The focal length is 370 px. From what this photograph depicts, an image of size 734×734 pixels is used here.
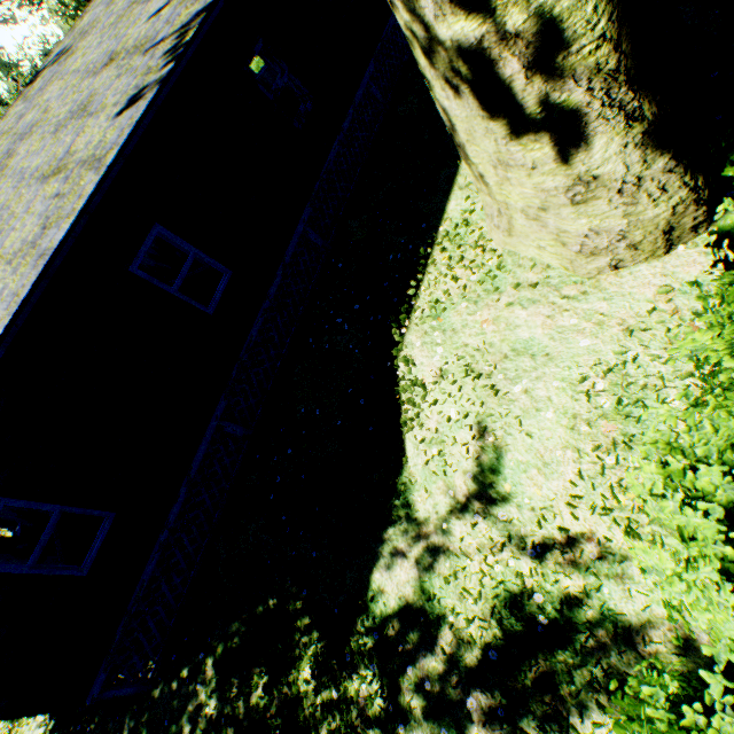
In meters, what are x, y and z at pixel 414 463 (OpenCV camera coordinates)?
(0.65, 1.33, 5.04)

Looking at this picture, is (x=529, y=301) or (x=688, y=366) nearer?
(x=688, y=366)

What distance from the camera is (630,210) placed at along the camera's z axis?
3387 mm

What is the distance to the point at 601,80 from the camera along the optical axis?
116 inches

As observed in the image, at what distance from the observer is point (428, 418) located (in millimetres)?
4660

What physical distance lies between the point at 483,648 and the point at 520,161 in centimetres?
487

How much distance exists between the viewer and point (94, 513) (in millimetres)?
6238

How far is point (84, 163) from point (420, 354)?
5.83 metres

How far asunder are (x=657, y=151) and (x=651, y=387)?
2.00m

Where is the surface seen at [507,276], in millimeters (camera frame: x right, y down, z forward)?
(1841, -1180, 4809)

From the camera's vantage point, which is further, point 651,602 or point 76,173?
point 76,173

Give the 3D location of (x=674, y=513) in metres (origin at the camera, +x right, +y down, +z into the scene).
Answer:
(1.60, 0.76, 1.90)

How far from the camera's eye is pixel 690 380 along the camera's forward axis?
309 cm

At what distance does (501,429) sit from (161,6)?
10010mm

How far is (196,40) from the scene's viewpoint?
5.97 meters

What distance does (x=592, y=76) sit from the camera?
294 cm

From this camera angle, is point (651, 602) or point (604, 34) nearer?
point (604, 34)

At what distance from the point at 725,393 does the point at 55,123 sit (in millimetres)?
10455

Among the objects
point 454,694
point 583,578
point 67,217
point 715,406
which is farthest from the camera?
point 67,217

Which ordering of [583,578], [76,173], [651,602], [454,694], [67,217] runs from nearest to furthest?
[651,602] < [583,578] < [454,694] < [67,217] < [76,173]

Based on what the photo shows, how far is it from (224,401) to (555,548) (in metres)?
6.36

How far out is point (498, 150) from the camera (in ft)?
12.3

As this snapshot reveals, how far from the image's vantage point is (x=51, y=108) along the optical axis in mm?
7520
